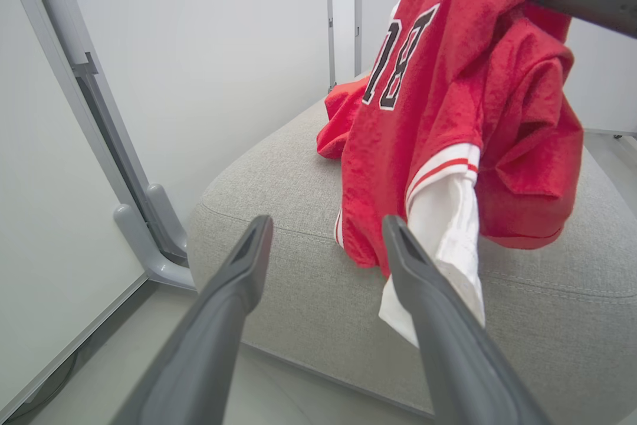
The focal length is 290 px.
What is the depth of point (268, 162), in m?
0.41
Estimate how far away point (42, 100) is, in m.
0.40
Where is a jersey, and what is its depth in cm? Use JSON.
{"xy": [431, 118], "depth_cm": 17.8}
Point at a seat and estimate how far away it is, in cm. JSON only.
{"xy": [289, 195], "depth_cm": 34.3}
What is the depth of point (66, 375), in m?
0.51
